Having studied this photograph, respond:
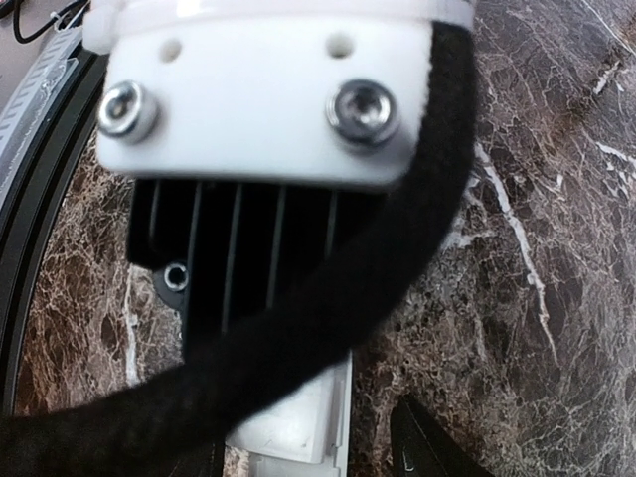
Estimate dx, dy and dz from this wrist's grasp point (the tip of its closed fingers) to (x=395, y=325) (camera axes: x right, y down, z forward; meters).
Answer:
(0.031, -0.020, 0.026)

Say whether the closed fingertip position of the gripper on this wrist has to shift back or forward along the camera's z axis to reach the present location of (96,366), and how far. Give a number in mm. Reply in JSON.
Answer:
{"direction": "forward", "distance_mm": 25}

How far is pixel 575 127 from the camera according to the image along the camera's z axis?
0.15 meters

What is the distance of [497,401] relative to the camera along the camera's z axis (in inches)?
4.14

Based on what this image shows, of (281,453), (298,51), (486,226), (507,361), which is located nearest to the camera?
(298,51)

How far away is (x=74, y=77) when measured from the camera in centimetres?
19.2

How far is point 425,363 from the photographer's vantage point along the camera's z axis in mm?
114

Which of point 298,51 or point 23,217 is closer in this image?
point 298,51

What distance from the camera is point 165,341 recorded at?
122 mm

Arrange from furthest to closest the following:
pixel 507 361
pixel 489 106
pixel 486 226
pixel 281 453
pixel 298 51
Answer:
1. pixel 489 106
2. pixel 486 226
3. pixel 507 361
4. pixel 281 453
5. pixel 298 51

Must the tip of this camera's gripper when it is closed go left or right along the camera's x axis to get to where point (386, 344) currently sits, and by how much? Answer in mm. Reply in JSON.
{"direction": "right", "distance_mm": 28}

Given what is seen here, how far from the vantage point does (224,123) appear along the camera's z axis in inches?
1.37

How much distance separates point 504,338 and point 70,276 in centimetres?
19.2

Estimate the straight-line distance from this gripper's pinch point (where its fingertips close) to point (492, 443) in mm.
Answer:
73

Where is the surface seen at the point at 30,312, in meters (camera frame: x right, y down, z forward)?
(-0.139, 0.036, 0.128)

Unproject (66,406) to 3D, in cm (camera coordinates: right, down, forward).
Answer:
(-10.7, 7.4, 11.1)

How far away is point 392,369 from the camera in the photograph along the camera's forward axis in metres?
0.11

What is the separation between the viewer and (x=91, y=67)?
0.19 metres

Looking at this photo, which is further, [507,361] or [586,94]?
[586,94]

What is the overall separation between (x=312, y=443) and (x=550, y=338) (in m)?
0.11

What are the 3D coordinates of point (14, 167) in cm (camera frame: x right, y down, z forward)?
(-19.3, -4.7, 16.2)

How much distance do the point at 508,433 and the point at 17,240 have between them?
25.5cm

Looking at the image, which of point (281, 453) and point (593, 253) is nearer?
point (281, 453)

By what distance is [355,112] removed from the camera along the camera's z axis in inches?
1.24

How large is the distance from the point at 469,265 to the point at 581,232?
0.223 feet

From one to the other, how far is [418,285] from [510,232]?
0.164 feet
